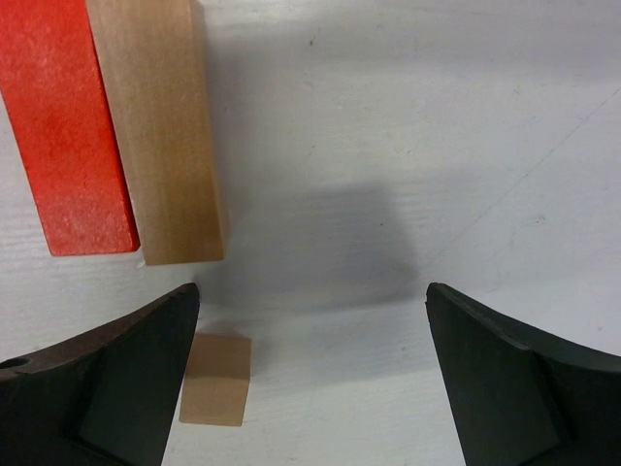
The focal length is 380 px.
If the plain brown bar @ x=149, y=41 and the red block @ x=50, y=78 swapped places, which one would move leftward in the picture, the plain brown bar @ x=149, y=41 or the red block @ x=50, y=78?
The plain brown bar
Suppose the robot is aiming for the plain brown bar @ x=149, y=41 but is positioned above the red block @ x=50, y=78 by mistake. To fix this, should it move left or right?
Right
